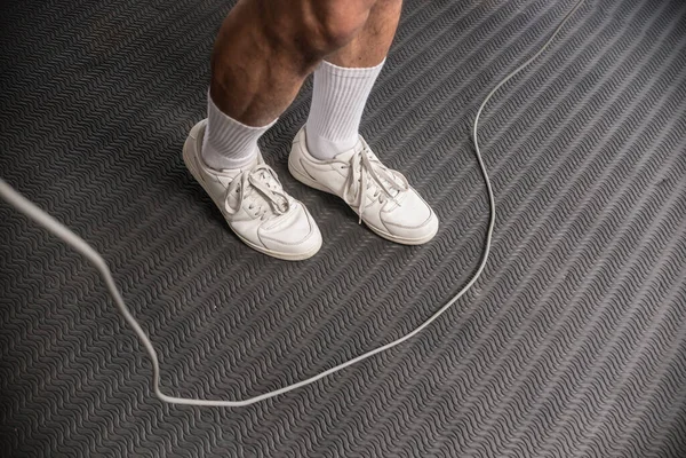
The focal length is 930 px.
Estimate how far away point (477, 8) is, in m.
1.934
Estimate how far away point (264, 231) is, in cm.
144.9
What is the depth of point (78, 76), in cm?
162.5
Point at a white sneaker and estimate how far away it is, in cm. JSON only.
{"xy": [367, 191], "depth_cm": 150.1}
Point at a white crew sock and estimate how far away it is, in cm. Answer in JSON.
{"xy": [337, 108], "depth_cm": 138.1}
